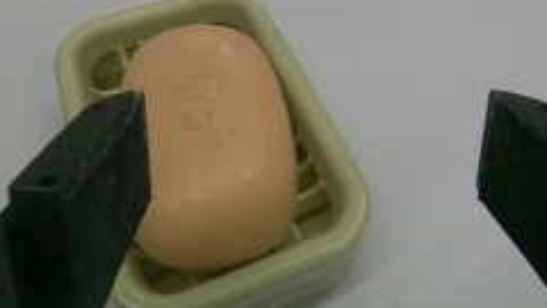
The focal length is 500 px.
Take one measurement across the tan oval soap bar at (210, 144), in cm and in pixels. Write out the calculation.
Actual size ~ 8.2 cm
Edges: (198, 27), (223, 267)
Size in the image = sqrt((223 - 198)**2 + (267 - 27)**2) = 241 px
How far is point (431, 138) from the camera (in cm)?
20.4
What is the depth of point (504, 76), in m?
0.223
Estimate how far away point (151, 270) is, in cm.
15.4
